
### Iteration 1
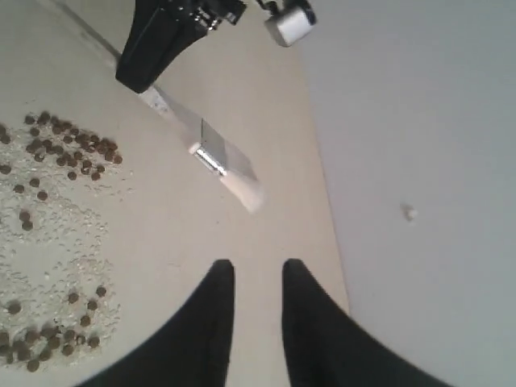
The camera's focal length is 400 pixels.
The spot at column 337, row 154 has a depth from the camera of 69.0 centimeters.

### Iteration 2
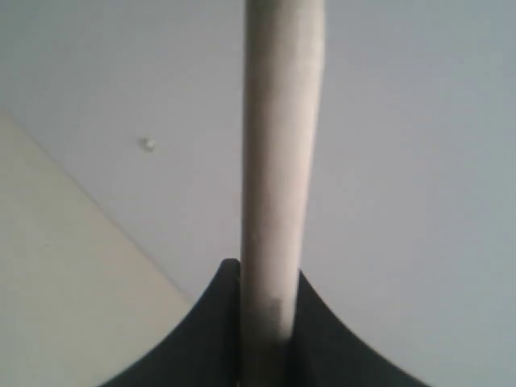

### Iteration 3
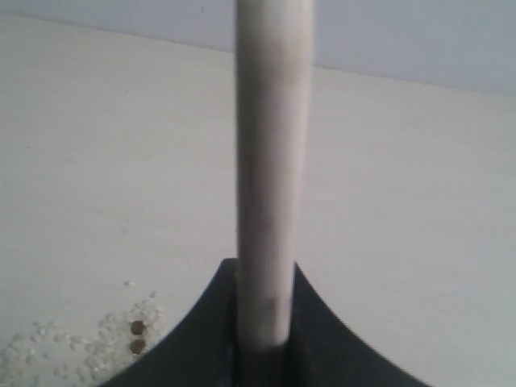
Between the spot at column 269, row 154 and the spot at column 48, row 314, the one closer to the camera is the spot at column 269, row 154.
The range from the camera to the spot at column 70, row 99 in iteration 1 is 41.7 centimeters.
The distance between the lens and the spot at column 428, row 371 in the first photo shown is 46.2 centimeters.
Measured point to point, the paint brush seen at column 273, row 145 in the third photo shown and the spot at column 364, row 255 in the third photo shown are 24.2 centimeters apart.
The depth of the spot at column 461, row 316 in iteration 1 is 45.2 centimeters.
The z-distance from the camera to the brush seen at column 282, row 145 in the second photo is 6.5 centimeters.
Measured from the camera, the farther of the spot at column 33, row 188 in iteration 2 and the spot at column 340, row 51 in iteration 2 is the spot at column 33, row 188 in iteration 2.
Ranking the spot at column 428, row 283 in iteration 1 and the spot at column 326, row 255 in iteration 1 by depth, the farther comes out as the spot at column 326, row 255 in iteration 1.
